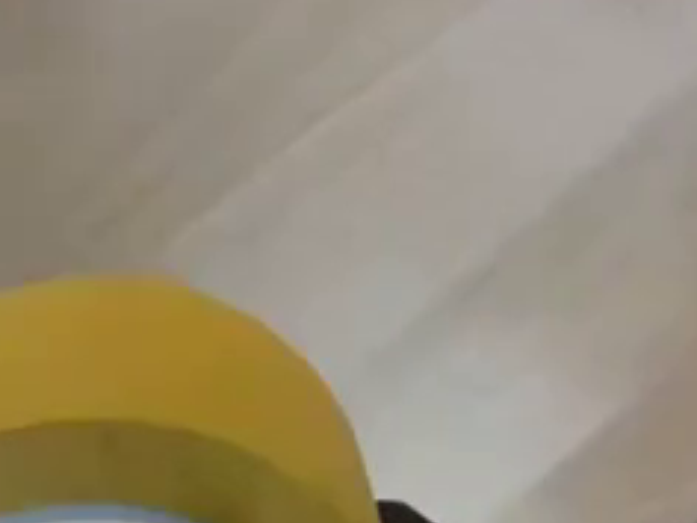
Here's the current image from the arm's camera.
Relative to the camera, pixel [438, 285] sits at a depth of 6 in.
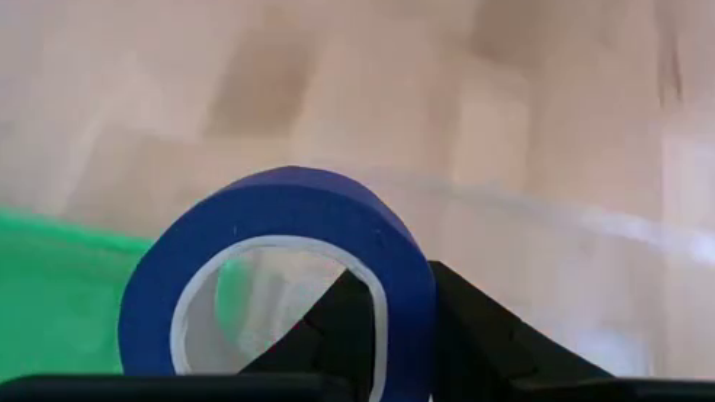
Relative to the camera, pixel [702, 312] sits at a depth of 11 in.
